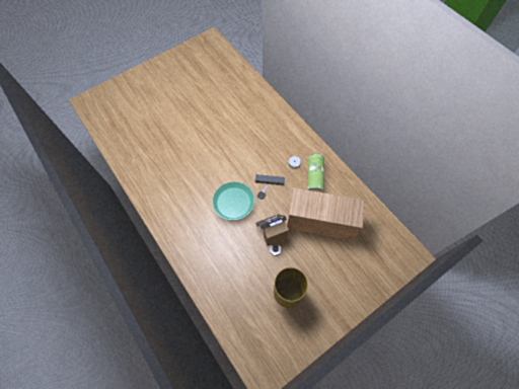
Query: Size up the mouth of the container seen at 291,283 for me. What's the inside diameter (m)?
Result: 0.084 m.
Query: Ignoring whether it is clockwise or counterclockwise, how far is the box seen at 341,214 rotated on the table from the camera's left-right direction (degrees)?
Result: 11°.
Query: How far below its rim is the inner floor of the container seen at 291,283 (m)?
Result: 0.130 m.
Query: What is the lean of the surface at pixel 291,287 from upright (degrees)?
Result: 89°.
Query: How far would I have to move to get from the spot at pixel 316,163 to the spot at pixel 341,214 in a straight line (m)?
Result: 0.222 m.
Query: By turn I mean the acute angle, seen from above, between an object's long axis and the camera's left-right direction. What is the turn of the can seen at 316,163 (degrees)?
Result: 85°.
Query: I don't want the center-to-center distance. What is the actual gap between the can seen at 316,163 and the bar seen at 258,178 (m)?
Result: 0.075 m.
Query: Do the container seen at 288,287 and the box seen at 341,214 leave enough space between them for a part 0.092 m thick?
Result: Yes.
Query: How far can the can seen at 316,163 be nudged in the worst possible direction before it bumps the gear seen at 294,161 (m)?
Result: 0.025 m.
